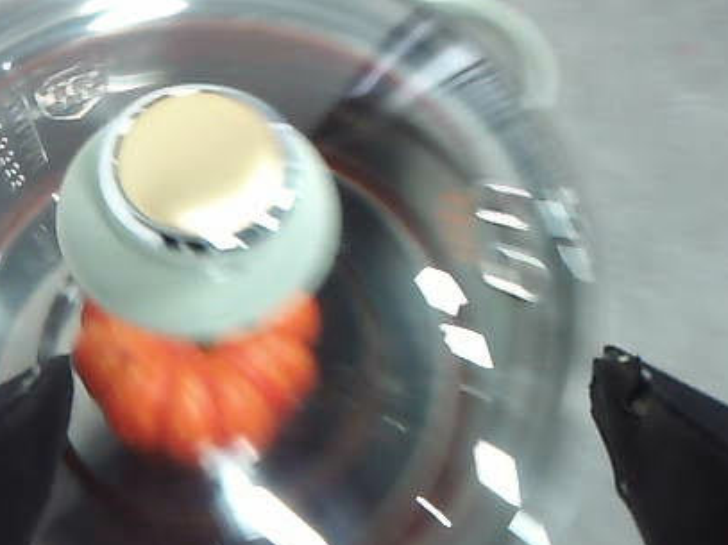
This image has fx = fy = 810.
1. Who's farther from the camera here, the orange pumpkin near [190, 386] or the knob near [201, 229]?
orange pumpkin
